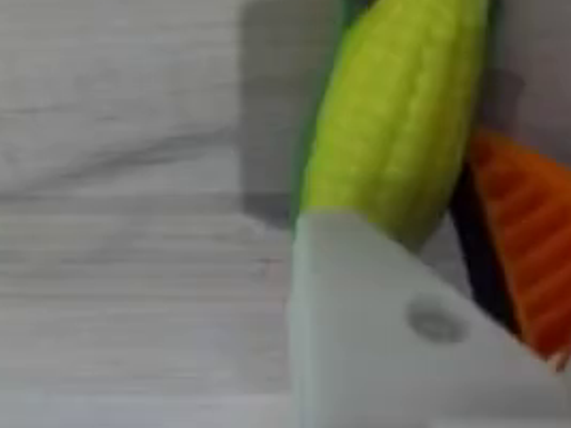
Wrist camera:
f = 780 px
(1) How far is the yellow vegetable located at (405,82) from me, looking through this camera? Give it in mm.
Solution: The yellow vegetable located at (405,82) sits about 180 mm away.
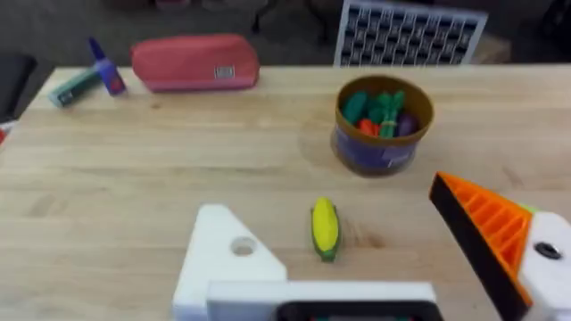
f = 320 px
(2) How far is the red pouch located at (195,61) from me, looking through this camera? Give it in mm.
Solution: The red pouch located at (195,61) sits about 604 mm away.
